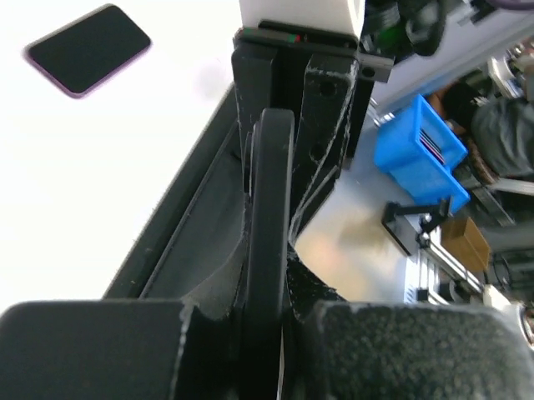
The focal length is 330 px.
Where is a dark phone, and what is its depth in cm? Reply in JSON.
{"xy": [88, 48], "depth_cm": 39.1}
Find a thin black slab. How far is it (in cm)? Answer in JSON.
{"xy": [270, 183], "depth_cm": 8.3}
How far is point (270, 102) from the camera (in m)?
0.169
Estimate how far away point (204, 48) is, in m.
0.517
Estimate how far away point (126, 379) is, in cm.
3.0
